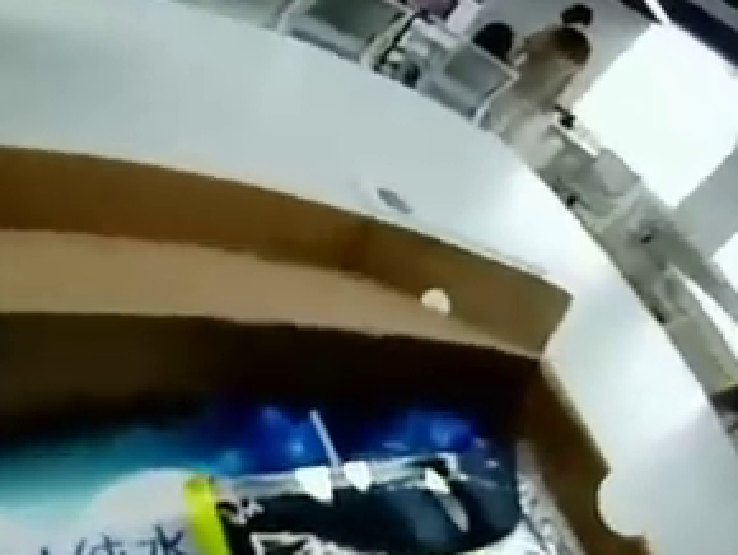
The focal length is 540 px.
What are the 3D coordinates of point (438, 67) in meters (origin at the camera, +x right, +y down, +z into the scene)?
(0.445, -1.340, 3.195)

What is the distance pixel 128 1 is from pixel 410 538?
79.5 cm

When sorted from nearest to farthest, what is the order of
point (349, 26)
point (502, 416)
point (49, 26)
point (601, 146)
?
point (502, 416) → point (49, 26) → point (349, 26) → point (601, 146)

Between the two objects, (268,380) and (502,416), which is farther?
(502,416)

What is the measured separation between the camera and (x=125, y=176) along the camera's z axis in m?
0.250

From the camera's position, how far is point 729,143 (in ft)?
14.160

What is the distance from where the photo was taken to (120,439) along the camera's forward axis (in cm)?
13.9

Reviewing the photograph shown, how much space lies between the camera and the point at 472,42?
3174 mm

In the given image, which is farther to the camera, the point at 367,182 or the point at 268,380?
the point at 367,182

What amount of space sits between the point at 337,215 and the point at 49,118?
22.5 cm

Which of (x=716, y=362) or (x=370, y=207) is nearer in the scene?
(x=370, y=207)

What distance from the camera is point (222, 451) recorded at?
0.493 ft

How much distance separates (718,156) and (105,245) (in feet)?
18.353

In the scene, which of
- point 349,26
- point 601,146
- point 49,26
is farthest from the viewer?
point 601,146

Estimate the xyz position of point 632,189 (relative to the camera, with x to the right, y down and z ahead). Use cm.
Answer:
(240.3, -94.4, 455.2)

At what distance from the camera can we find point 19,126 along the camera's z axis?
31.2 centimetres

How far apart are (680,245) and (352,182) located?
4886 mm

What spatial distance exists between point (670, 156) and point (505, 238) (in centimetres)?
508.3

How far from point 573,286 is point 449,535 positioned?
592mm

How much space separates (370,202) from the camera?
0.486 m

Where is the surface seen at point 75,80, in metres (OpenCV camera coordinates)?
(-0.241, -0.189, 0.398)

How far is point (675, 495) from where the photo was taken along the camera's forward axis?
17.66 inches

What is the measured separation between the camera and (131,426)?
0.143 meters
